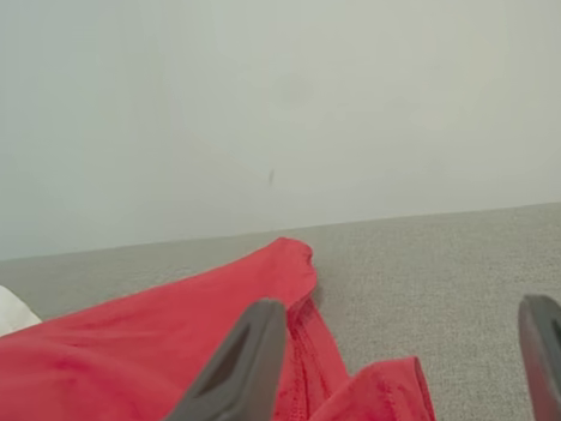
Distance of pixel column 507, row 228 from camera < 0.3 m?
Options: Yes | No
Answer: No
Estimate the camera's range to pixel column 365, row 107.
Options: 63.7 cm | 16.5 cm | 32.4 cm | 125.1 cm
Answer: 63.7 cm
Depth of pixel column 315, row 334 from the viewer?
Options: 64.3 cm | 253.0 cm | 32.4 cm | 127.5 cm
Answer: 32.4 cm
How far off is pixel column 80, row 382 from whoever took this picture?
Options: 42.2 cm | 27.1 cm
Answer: 27.1 cm
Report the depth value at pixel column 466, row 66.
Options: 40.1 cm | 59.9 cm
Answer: 59.9 cm
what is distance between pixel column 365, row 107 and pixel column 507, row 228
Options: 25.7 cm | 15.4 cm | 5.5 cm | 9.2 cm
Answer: 25.7 cm
